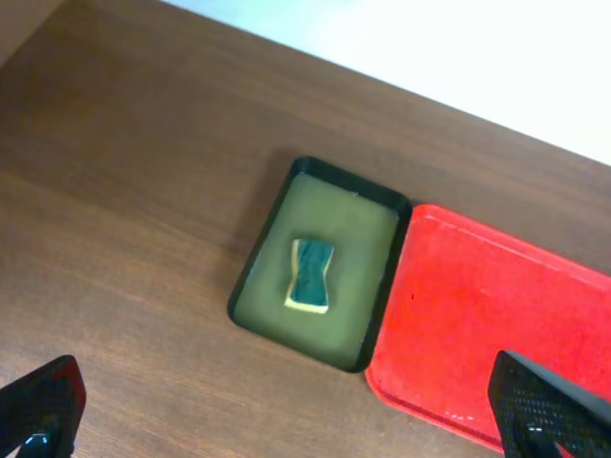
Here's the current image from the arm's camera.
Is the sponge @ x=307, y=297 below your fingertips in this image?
no

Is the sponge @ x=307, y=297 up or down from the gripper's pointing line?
down

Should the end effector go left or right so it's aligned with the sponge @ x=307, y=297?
right

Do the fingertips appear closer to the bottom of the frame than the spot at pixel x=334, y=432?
no

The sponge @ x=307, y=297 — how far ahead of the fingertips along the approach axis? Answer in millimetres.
364

